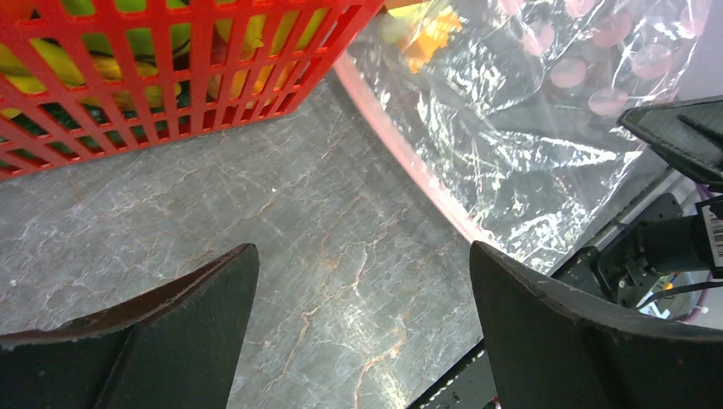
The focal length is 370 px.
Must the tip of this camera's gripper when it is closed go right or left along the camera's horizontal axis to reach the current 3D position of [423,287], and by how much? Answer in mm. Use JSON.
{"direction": "right", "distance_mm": 53}

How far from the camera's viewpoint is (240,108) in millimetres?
255

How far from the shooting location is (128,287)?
0.25 m

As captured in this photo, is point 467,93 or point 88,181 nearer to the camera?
point 88,181

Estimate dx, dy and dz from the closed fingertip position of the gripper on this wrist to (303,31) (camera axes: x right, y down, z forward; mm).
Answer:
(-29, -105, 32)

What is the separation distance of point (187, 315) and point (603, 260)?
453 millimetres

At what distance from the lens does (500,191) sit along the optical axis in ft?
1.29

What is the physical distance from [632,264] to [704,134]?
0.699ft

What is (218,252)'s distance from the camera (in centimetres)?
27.7

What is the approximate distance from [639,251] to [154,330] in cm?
51.1

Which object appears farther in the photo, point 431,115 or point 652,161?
point 652,161

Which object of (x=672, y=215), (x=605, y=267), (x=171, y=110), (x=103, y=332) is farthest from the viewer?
(x=672, y=215)

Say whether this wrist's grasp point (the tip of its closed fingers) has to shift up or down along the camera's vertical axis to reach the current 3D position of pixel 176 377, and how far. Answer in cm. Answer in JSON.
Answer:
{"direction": "down", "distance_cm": 2.2}

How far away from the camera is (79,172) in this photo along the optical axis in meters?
0.26

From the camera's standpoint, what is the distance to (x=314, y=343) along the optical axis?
288mm

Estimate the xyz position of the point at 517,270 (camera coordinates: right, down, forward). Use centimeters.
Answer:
(4.5, 1.9, 11.0)

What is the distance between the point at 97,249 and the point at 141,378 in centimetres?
22.5

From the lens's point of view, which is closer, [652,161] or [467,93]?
[467,93]

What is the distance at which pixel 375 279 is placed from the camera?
0.32 m

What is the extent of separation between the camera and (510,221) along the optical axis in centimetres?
39.0

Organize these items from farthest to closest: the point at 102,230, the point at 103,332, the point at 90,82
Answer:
1. the point at 102,230
2. the point at 90,82
3. the point at 103,332

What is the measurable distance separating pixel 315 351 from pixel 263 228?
105mm

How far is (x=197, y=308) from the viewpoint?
0.312 ft

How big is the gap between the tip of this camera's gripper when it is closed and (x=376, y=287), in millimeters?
176

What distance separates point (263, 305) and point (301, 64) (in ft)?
0.58

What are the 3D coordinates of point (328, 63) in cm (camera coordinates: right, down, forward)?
(-2.5, -9.3, 23.9)

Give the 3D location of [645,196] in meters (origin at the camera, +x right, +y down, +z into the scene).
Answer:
(0.371, -0.012, 0.485)
